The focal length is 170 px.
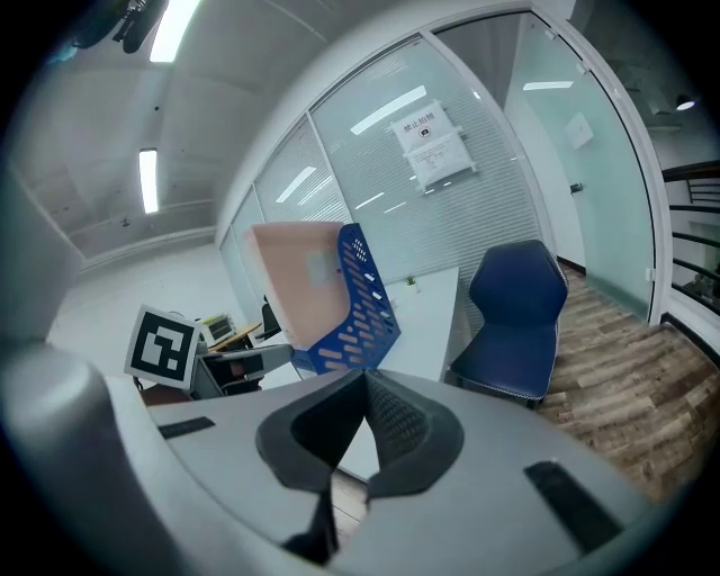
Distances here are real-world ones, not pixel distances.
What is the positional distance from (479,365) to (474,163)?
0.973 metres

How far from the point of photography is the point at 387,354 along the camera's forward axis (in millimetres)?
363

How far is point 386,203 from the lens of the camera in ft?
3.290

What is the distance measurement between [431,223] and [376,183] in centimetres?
43.4

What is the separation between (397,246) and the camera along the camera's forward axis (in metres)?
1.060

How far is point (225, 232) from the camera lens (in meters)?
2.423

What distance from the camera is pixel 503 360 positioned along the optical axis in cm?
52.1

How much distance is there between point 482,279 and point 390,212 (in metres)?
0.656

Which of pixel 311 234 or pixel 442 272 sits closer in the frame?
pixel 311 234

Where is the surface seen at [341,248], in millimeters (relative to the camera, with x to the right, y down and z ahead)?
(-45, -78, 338)

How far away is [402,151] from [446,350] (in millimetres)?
1079

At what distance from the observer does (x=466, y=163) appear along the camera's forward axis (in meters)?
0.701

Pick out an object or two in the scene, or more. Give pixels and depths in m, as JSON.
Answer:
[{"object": "folder", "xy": [298, 282], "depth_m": 0.261}]

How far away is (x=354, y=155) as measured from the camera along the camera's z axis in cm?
99.0

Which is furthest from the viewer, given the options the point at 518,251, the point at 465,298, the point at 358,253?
the point at 465,298

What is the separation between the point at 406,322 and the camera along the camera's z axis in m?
0.492

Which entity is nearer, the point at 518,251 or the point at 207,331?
the point at 518,251

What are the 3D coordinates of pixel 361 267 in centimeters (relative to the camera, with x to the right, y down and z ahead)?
(-0.5, -4.4, 38.3)
